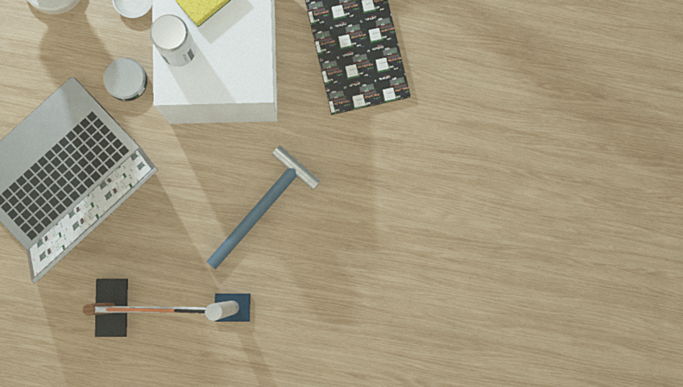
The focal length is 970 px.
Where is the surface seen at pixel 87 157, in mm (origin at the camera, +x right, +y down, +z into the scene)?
(-512, -72, 1949)

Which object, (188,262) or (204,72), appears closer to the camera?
(204,72)

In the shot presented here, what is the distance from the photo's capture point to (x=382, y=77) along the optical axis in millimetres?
1978

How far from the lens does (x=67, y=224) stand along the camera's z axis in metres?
1.88

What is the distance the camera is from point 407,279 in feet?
6.42

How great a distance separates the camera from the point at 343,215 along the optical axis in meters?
1.97

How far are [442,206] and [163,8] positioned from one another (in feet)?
2.22

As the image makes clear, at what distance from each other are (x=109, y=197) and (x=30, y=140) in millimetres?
255

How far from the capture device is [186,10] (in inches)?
69.33

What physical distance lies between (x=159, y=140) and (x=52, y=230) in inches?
10.90

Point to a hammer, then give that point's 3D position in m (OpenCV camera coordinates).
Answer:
(266,202), at (-0.151, 0.019, 1.938)

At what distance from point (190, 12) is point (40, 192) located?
1.630 ft

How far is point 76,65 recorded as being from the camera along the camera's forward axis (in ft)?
6.49

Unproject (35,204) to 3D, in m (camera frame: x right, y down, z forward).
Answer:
(-0.614, 0.022, 1.936)

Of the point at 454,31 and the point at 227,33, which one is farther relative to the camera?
the point at 454,31

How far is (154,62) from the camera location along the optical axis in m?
1.78

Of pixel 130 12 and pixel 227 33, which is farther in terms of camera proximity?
pixel 130 12

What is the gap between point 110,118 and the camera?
1.96 metres
